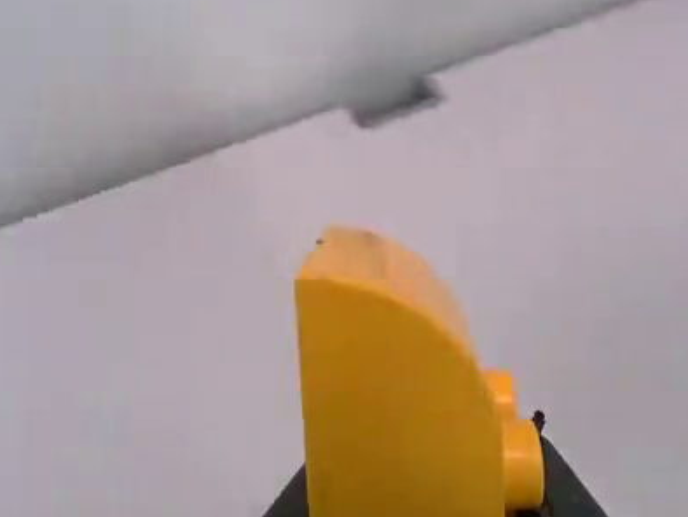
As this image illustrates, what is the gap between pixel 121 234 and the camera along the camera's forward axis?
41.5 centimetres

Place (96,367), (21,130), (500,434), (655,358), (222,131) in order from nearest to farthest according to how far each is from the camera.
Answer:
1. (500,434)
2. (655,358)
3. (96,367)
4. (21,130)
5. (222,131)

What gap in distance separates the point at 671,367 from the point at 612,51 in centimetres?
26.8

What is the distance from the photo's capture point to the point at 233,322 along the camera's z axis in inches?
14.52

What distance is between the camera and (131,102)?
0.43 metres

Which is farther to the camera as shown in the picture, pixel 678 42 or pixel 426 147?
pixel 678 42

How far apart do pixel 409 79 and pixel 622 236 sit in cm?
20.1

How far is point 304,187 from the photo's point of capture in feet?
1.40

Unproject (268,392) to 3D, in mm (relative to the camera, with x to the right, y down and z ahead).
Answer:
(-36, 65, 341)

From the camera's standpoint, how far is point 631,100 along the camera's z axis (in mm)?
449

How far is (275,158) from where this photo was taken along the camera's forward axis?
0.45m

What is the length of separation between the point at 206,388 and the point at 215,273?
0.07 meters

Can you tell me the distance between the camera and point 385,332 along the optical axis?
66 mm

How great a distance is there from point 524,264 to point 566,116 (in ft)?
0.44

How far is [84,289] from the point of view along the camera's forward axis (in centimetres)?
39.3

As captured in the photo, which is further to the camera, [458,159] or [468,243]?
[458,159]

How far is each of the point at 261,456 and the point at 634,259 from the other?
224 mm

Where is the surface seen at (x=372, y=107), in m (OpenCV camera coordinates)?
(0.021, -0.106, 0.474)

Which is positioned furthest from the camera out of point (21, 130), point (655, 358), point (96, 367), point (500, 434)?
point (21, 130)

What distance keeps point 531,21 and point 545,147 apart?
0.486 ft

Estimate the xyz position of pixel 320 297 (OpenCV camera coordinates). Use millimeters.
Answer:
(-2, 4, 66)

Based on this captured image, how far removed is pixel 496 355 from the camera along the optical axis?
1.114 ft

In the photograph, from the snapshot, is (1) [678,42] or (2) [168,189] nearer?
(2) [168,189]
